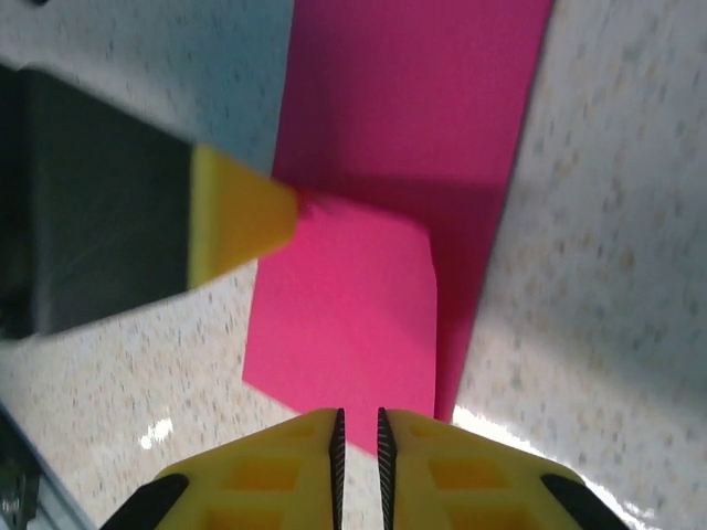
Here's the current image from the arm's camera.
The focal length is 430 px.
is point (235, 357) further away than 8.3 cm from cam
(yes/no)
yes
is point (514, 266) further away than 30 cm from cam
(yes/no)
no
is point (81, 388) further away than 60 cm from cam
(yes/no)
no
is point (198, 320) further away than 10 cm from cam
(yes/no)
yes
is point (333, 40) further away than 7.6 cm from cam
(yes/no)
yes
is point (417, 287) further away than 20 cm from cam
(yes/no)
no
